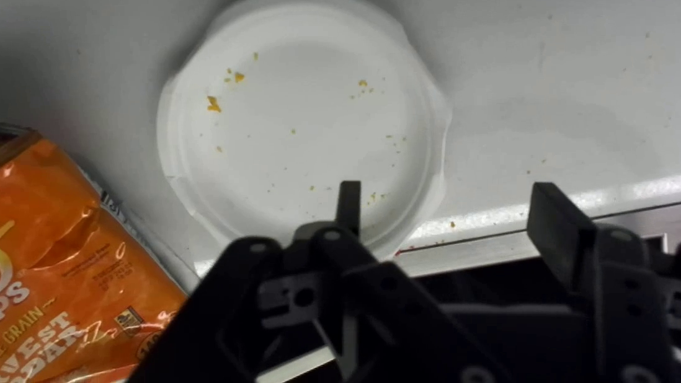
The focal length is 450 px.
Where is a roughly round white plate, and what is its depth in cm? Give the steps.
Location: (304, 108)
Opposite edges: (160, 103), (444, 134)
Size in the image = √((444 − 160)² + (134 − 103)²) = 286 px
Actual size ≈ 14.2 cm
Depth = focal length × actual size / size in the image = 450 × 14.2 / 286 = 22.3 cm
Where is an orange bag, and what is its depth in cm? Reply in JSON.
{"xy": [72, 300], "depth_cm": 22.3}
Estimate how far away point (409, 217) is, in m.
0.25
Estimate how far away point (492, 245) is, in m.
0.26
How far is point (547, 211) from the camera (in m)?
0.15
